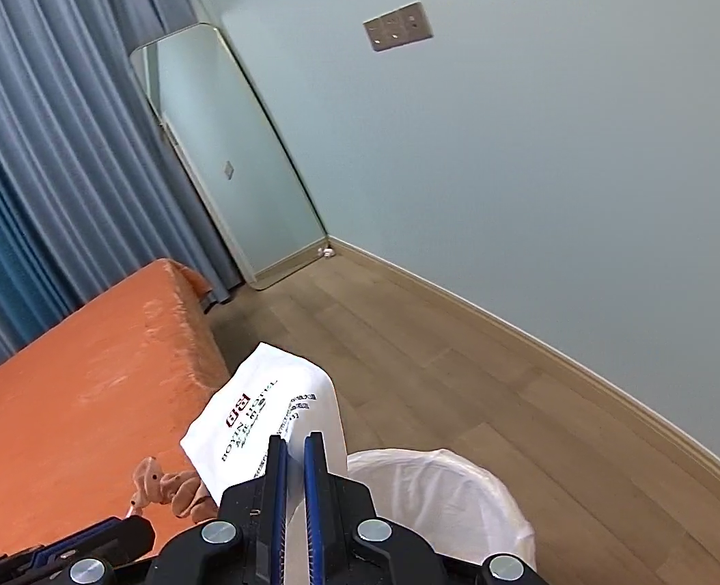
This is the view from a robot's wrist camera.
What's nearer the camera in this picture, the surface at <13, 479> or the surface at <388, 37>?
The surface at <13, 479>.
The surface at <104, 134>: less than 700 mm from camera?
No.
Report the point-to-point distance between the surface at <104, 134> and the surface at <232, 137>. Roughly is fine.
652 mm.
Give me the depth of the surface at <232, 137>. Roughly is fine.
2004 mm.
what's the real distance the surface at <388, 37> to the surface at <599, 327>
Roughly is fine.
879 mm.
